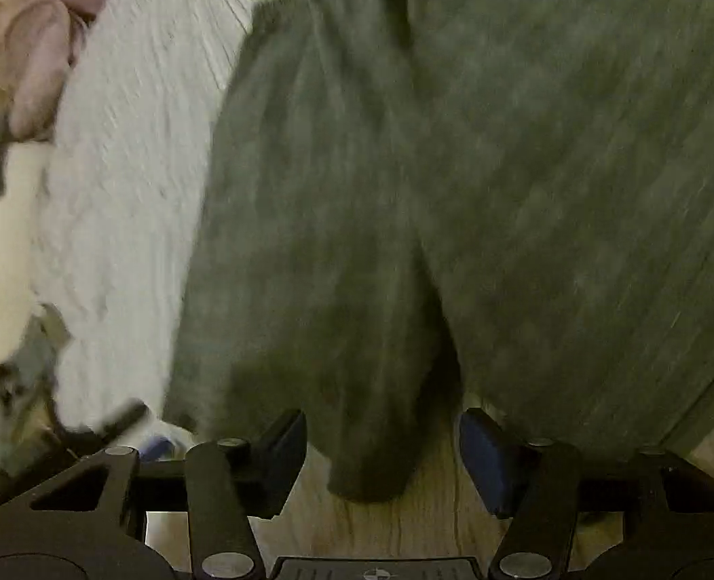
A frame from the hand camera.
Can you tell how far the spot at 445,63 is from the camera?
about 0.222 metres
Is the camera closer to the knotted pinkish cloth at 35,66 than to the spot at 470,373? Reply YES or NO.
NO
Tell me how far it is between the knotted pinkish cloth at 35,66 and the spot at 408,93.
about 1.667 metres
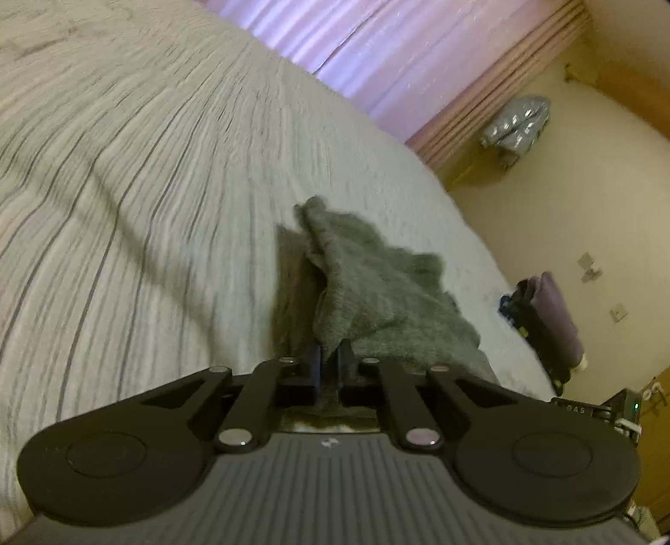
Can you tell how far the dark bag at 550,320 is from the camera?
about 0.731 metres
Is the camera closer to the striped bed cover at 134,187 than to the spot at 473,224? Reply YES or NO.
YES
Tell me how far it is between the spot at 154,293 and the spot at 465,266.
about 0.787 metres
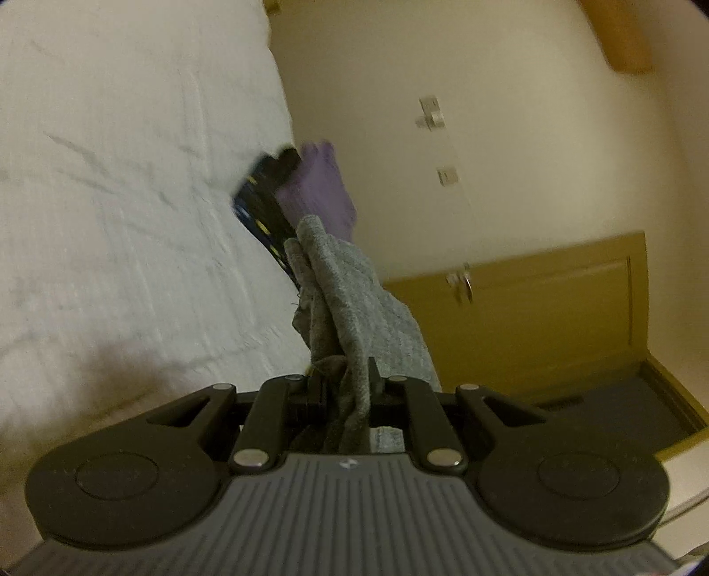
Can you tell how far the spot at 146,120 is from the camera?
about 0.428 metres
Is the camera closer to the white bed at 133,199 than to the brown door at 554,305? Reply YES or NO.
YES
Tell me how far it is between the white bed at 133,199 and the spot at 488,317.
about 1.624 metres
